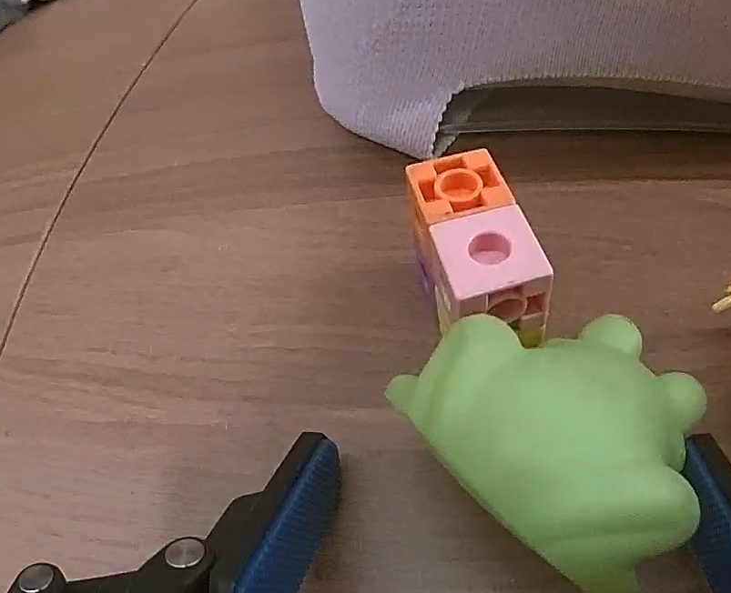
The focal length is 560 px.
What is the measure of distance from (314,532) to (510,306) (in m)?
0.059

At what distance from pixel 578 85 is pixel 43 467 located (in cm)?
19.6

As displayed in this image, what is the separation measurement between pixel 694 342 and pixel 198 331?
13.7cm

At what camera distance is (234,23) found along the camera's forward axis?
28.2 cm

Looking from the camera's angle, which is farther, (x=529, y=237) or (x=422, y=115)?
(x=422, y=115)

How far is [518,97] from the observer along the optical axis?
0.541 ft

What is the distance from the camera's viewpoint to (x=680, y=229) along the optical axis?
0.491 feet

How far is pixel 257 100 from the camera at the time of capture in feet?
0.738

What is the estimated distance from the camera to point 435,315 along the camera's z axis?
0.483 feet

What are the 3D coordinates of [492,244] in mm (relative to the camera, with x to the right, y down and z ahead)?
(25, -11, 111)

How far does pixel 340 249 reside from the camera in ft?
0.547

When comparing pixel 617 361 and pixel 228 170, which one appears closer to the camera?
pixel 617 361

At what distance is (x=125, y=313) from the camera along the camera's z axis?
168mm

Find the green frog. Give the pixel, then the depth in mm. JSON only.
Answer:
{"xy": [557, 445], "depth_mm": 71}

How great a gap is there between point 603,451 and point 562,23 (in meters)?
0.117

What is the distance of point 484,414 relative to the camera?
0.076 meters

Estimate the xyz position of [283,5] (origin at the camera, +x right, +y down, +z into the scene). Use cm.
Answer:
(-5.4, -16.2, 28.7)

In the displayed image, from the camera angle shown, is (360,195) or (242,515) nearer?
(242,515)
